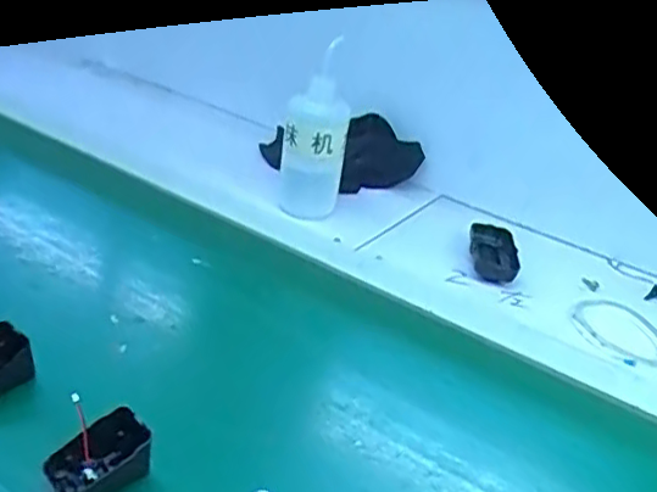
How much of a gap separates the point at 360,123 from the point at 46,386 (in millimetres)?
556

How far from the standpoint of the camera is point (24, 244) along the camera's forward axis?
0.816m

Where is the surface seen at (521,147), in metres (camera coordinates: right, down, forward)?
(0.266, -0.136, 0.969)

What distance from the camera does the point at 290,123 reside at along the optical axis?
89.8 centimetres

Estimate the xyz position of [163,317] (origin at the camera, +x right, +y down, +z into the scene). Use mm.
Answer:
(-164, 71, 698)

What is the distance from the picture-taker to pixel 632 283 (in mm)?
871

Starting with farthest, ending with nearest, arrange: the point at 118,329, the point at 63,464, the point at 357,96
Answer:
the point at 357,96, the point at 118,329, the point at 63,464

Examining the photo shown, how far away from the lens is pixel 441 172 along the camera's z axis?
1029 mm

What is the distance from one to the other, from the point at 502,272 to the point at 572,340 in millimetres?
139

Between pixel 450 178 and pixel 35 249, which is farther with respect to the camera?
pixel 450 178

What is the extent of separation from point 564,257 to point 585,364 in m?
0.221

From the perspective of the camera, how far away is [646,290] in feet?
2.813

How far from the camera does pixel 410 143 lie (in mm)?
1039

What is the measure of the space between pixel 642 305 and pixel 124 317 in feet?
1.915

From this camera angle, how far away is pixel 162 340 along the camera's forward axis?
69.3 cm

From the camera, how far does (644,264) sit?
0.917m

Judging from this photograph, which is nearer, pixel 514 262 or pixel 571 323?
pixel 571 323

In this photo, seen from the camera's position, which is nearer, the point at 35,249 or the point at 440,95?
the point at 35,249

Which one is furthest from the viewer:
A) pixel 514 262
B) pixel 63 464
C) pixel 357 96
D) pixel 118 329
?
pixel 357 96

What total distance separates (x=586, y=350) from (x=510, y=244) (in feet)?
0.668

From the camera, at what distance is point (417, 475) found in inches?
21.41

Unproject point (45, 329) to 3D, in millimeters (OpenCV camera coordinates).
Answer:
(-256, 75, 633)

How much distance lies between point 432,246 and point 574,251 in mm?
189
